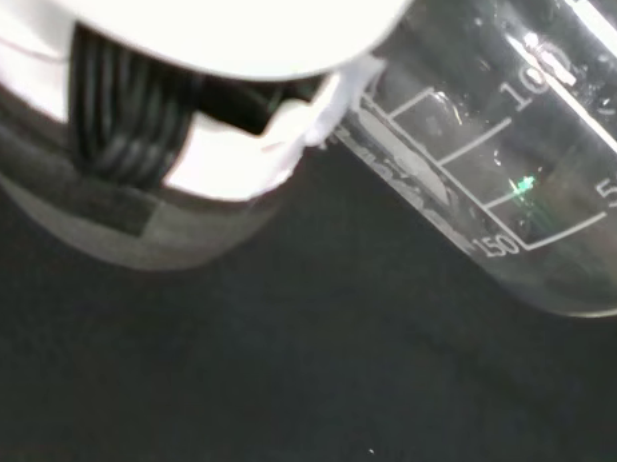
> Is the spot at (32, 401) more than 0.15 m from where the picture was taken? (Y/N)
Y.
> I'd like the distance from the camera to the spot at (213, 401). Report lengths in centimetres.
25.4 cm.
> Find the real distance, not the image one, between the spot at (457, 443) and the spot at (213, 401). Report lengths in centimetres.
9.1 cm.
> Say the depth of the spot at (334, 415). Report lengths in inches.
10.6 in.
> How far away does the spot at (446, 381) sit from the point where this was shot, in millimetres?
287 mm.
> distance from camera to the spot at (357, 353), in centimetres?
27.5 cm.
